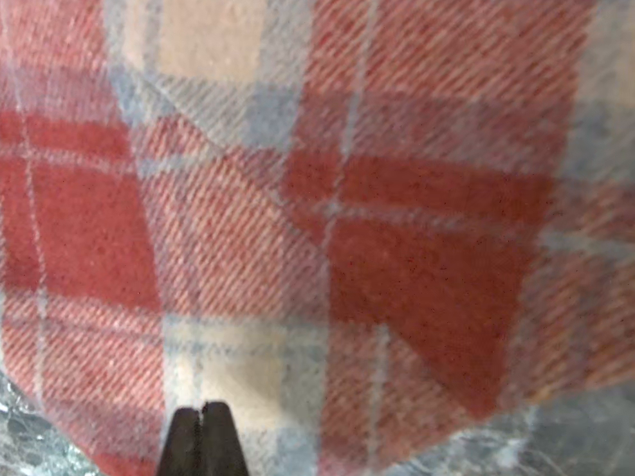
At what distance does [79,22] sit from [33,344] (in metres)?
0.09

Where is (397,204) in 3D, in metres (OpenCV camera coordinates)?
(0.017, -0.008, 0.107)

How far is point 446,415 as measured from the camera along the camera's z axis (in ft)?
0.42

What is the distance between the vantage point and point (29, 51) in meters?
0.09

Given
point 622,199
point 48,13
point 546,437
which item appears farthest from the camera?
point 546,437

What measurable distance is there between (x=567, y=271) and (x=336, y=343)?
53 mm

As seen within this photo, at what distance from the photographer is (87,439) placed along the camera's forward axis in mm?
128

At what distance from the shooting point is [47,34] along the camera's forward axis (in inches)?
3.48

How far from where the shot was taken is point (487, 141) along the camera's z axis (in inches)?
4.05

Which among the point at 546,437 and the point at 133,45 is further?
the point at 546,437

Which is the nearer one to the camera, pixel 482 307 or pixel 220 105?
pixel 220 105

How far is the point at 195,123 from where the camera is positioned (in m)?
0.10

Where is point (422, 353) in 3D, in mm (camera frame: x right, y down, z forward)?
(24, 26, 122)

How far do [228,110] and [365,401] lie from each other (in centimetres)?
7.9

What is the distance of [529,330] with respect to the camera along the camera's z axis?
0.389ft

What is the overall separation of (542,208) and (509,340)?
0.03 metres

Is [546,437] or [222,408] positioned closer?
[222,408]

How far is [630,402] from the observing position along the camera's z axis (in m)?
0.12

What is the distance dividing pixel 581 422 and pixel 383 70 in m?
0.09

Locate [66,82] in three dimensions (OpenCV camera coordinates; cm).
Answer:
(-6.1, -3.6, 9.2)

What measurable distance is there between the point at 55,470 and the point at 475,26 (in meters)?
0.18

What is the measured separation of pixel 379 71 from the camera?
0.10 meters

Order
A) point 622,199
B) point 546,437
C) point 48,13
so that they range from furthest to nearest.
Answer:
1. point 546,437
2. point 622,199
3. point 48,13
